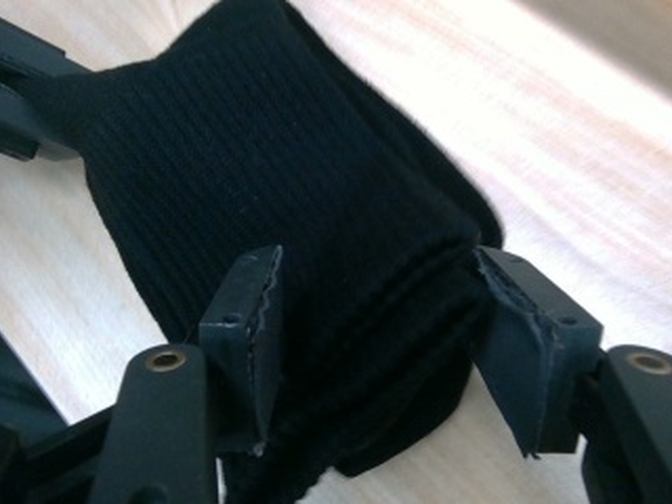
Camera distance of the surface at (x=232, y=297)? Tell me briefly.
Roughly 7.9 cm from the viewpoint.
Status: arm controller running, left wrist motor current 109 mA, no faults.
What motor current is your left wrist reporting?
My left wrist motor current is 109 mA.
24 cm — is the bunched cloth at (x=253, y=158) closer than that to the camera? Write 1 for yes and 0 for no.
1
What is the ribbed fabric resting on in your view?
The fabric is on a light wood-grain surface.
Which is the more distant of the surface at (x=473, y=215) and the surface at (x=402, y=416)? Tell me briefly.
The surface at (x=473, y=215), it's more distant.
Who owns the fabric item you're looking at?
I can't tell from the picture who owns it.
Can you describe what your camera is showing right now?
A black ribbed piece of fabric lies on a light wood-grain surface, with my dark gripper jaws in front of it and another dark gripper-like part at its upper left corner.
